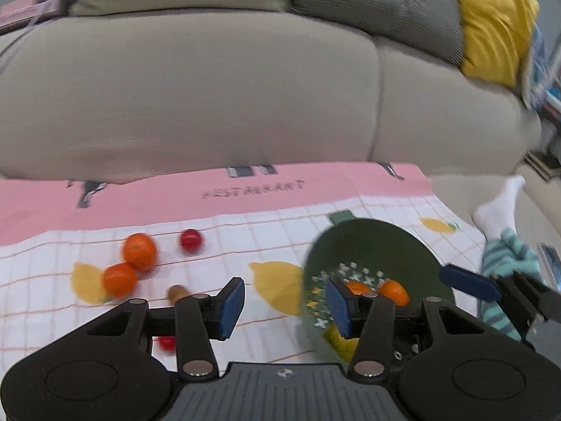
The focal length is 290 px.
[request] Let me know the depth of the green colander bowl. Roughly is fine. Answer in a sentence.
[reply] Along the camera's viewing axis, the green colander bowl is 370 mm out.
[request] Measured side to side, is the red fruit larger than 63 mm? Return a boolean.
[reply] False
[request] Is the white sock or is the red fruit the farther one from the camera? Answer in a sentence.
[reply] Given the white sock and the red fruit, the farther one from the lens is the white sock.
